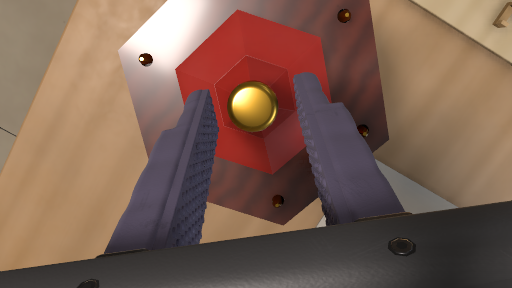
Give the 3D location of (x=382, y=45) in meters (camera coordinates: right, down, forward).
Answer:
(0.142, -0.110, 0.447)

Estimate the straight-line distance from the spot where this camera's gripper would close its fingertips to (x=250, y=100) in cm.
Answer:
0.6

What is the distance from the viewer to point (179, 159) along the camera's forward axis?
13.8 cm

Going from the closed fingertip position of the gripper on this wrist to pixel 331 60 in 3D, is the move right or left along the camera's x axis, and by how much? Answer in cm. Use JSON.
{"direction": "right", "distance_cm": 5.1}

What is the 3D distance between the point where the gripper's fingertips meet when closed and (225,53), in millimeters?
67

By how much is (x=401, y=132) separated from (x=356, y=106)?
0.220 metres

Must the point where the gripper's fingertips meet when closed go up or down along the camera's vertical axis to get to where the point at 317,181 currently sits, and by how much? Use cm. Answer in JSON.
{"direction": "down", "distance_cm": 3.5}

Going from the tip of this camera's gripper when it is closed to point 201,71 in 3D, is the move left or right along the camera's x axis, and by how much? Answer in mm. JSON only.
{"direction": "left", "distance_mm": 35}

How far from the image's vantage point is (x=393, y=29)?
44.3 cm

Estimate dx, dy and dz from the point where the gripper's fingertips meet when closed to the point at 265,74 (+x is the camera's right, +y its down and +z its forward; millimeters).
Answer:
(6, -22, 40)

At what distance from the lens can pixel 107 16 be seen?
44.8 centimetres

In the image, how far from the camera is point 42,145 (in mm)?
484

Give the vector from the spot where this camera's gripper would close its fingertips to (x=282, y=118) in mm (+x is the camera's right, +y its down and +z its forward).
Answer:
(18, 5, 52)

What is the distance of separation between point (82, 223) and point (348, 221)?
0.483 metres

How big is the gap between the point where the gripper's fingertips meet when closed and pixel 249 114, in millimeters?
9

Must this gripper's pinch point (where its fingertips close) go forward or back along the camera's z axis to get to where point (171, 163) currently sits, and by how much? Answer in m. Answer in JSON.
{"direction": "back", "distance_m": 0.071}

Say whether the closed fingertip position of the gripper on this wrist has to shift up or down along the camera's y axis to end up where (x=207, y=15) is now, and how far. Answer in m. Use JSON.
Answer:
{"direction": "up", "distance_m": 0.063}

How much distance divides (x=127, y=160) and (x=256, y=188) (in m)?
0.252

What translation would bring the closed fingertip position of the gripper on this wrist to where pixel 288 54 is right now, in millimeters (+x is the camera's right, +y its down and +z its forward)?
(22, -37, 51)

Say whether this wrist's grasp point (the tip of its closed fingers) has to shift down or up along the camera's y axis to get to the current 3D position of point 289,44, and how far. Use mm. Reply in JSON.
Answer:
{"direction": "up", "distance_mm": 44}
